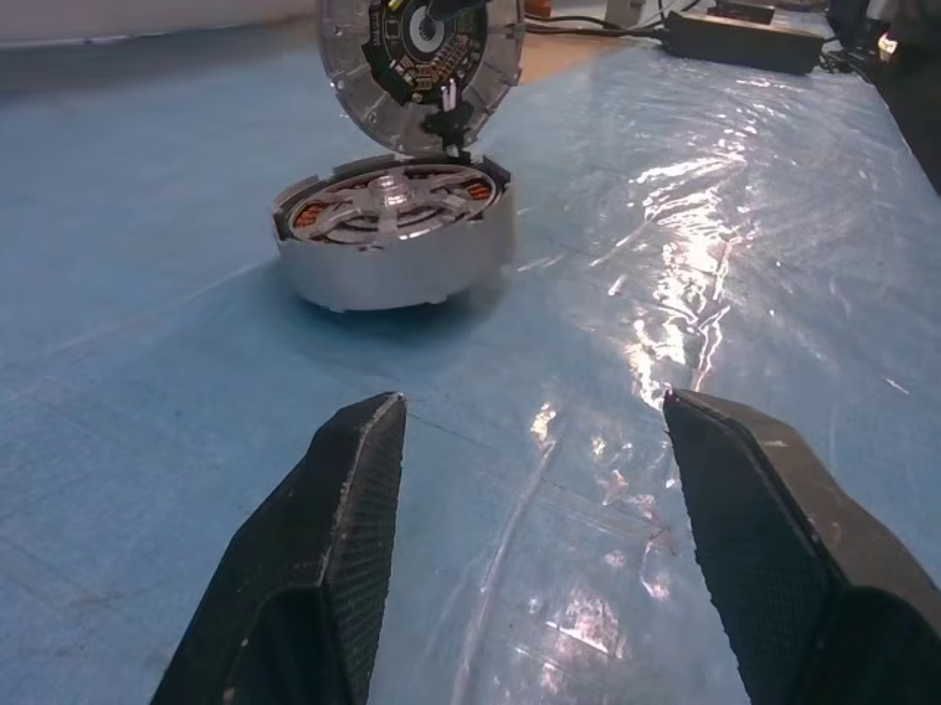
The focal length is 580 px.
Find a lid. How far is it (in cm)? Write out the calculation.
Pixel: (390, 58)
Edge pixels: (328, 77), (518, 77)
Apparent size = 518 - 328 = 190 px
Actual size ~ 7.2 cm
Distance = focal length * actual size / apparent size = 580 * 7.2 / 190 = 22.0 cm
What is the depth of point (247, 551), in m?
0.067
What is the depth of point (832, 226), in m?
0.330
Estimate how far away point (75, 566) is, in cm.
12.5
